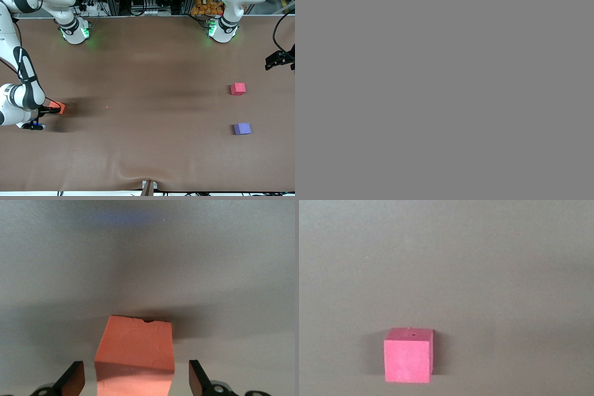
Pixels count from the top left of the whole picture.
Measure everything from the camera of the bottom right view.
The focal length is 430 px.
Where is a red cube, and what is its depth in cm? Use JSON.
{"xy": [409, 355], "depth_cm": 56.3}
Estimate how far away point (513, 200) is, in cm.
56.8
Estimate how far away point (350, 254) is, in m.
0.593
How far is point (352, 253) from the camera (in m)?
0.593
